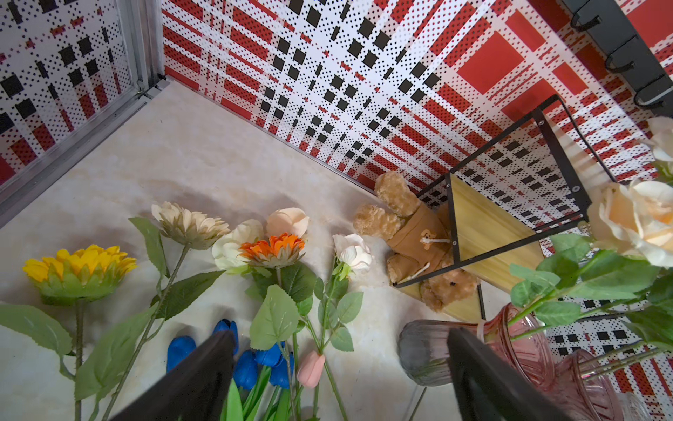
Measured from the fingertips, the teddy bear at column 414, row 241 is 16.6 in away.
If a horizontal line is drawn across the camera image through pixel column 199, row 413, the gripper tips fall above it.
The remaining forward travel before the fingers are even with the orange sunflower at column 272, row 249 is 8.0 in.
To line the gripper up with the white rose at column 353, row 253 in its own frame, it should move 1.0 in right and 7.0 in down.
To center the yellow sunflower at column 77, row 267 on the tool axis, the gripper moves 10.8 in left and 3.0 in down.
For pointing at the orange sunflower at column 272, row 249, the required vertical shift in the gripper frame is down.
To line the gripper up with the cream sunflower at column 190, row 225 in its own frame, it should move 7.8 in left and 2.8 in down.
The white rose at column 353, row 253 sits 13.4 in from the gripper's fingertips.
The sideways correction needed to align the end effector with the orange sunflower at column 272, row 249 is 3.7 in left.
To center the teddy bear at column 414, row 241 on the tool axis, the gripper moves 6.1 in right and 7.5 in down.
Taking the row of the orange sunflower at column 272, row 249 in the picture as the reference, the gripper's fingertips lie below it.
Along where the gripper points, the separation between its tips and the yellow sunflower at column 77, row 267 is 5.2 in.
